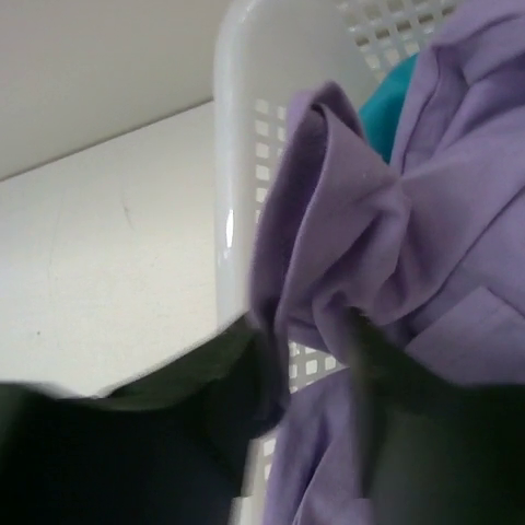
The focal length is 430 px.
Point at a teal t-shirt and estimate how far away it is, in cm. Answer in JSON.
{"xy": [384, 104], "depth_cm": 21.4}
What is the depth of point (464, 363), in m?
0.183
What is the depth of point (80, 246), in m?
0.413
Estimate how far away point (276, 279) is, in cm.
12.3
